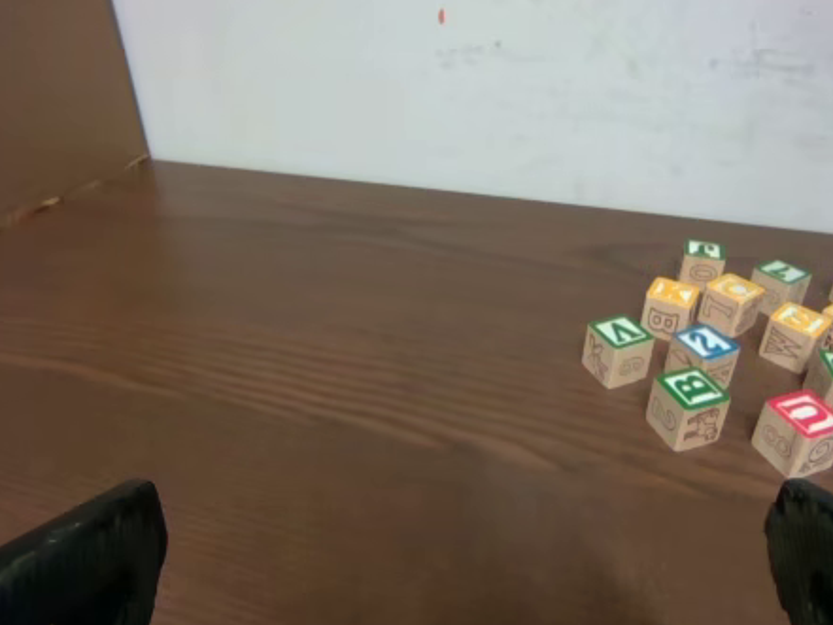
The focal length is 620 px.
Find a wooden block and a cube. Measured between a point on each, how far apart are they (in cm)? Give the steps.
Wooden block: at (618, 346), depth ~ 35.9 cm
Cube: at (690, 401), depth ~ 31.9 cm
Gap in the image plane ~ 3.8 cm
Depth gap = 35.9 - 31.9 = 4.0 cm
Distance = sqrt(gap in the image plane**2 + depth gap**2) = sqrt(3.8**2 + 4.0**2) = 5.5 cm
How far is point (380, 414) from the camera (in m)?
0.351
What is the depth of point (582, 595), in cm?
25.8
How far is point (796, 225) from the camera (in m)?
0.575
